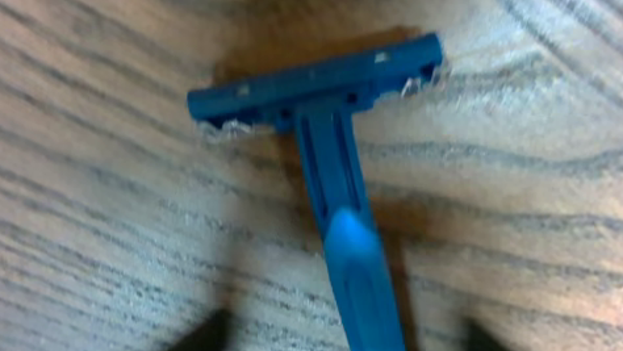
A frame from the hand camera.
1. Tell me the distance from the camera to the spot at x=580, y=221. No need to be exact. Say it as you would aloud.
Eight centimetres.
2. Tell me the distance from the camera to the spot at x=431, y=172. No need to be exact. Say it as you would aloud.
Eight centimetres.
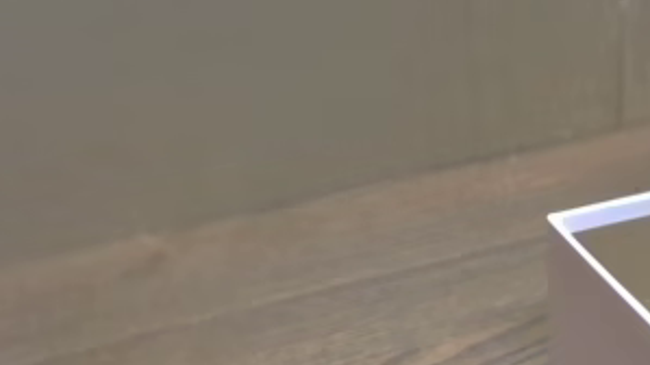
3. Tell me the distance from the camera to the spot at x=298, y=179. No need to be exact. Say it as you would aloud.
Sixty-two centimetres.
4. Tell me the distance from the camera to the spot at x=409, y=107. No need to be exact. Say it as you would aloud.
Sixty-two centimetres.
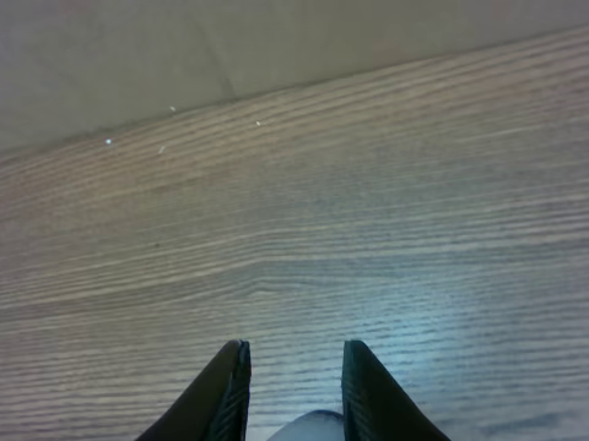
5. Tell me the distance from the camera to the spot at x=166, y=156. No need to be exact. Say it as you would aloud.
Thirty-three centimetres.
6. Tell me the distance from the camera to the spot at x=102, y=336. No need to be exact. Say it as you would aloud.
Twenty-seven centimetres.
